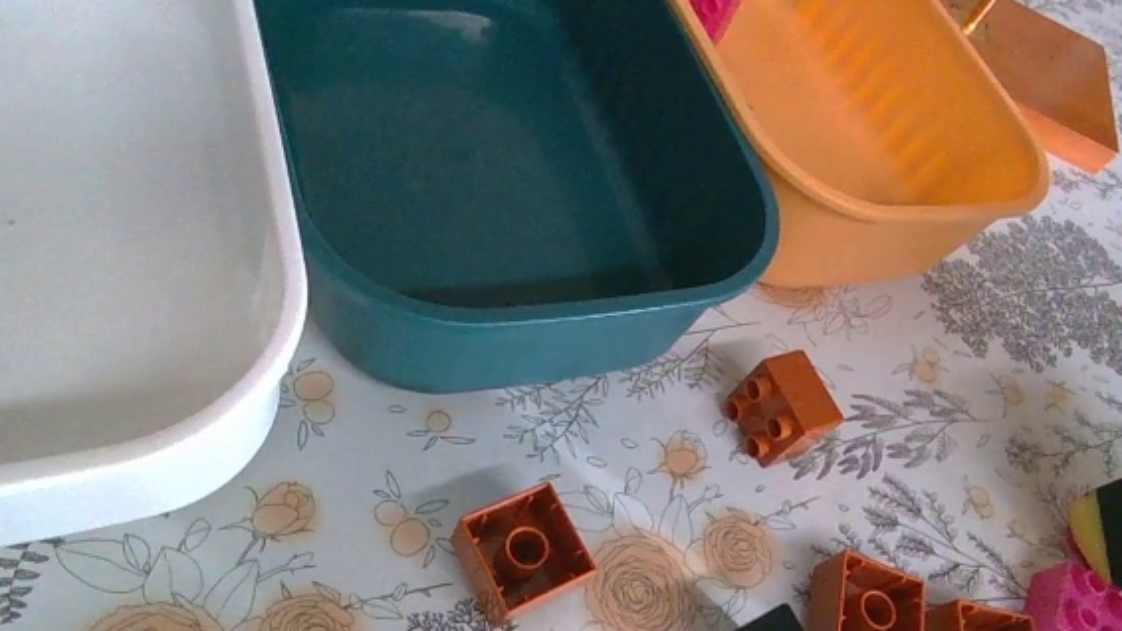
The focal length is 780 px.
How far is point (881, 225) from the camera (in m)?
0.29
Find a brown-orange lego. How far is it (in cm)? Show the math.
Location: (784, 411)
Edge pixels: (755, 367), (804, 449)
Size in the image = sqrt((804 - 755)^2 + (449 - 367)^2) = 96 px
Physical size: about 3.4 cm
Distance from the camera = focal length * physical size / size in the image = 780 * 3.4 / 96 = 27.6 cm
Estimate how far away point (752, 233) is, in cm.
26.6
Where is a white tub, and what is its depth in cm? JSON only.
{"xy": [113, 282], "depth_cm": 24.8}
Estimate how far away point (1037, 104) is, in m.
0.46
